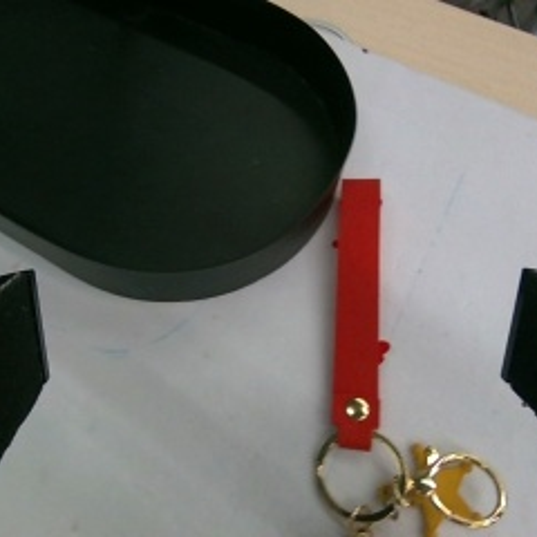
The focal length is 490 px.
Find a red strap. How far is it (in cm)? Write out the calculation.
Pixel: (361, 350)
Opposite edges: (358, 448), (365, 180)
Size in the image = √((365 - 358)² + (448 - 180)²) = 268 px
Real size ≈ 10.6 cm
Distance = focal length × real size / size in the image = 490 × 10.6 / 268 = 19.4 cm
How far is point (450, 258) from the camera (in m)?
0.204
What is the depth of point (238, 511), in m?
0.159
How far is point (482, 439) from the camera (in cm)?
17.1
